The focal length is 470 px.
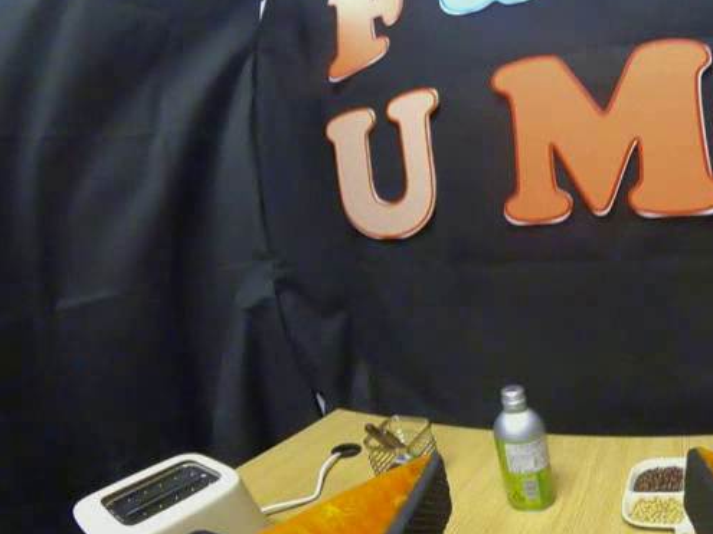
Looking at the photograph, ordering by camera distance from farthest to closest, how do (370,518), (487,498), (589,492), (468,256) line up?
(468,256), (487,498), (589,492), (370,518)

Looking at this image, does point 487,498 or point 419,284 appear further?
point 419,284

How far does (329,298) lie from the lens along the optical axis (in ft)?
4.099

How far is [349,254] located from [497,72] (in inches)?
22.99

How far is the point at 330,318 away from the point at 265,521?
82.8 cm

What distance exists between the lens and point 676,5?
0.529m

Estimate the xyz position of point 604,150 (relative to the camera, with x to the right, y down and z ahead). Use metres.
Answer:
(0.380, -0.220, 0.655)

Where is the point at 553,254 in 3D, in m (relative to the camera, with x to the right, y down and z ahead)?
(0.335, -0.026, 0.755)

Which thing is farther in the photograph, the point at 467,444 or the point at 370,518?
the point at 467,444

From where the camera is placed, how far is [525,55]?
74.2 cm

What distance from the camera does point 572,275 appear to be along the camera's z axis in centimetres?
73.4

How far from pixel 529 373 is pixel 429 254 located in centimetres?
33.6

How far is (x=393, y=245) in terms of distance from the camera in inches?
40.13

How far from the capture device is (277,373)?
1.250 metres

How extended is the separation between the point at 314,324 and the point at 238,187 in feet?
1.539

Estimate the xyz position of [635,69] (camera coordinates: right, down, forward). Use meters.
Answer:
(0.409, -0.374, 0.594)

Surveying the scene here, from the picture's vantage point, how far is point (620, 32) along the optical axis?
0.609m

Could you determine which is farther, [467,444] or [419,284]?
[419,284]

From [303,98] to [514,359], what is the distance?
3.010 ft

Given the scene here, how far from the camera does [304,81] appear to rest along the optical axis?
3.926 feet

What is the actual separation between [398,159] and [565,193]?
1.266ft

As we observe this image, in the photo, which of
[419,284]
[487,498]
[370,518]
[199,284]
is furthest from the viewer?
[199,284]

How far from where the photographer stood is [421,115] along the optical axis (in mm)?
916
